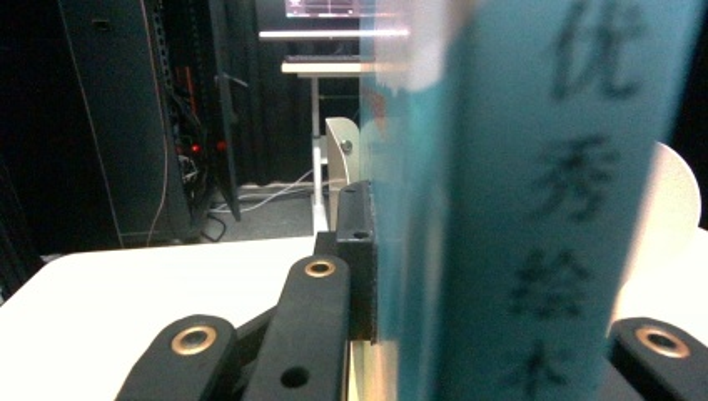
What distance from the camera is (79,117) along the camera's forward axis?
1.150 metres

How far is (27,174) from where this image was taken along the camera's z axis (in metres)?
1.190

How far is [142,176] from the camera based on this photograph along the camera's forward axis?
1.249 metres

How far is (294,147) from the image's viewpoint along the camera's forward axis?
195.4 cm

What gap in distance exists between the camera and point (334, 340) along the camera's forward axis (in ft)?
0.204

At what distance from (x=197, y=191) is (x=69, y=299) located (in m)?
1.426

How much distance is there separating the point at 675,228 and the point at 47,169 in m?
1.557

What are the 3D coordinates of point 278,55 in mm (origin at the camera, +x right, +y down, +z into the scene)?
(-362, -701, 1754)

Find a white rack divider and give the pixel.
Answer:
(343, 154)

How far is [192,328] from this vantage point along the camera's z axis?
67 mm

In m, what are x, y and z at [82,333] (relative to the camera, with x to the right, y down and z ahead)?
(-0.226, 0.111, 0.300)

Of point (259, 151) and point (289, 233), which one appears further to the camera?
point (259, 151)

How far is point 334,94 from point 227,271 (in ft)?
4.910

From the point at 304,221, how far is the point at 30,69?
1122 mm

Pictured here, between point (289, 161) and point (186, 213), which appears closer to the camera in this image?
point (186, 213)

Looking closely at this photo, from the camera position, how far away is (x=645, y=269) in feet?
0.710

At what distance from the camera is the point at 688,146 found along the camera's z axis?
1087mm

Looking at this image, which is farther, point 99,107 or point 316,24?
point 316,24
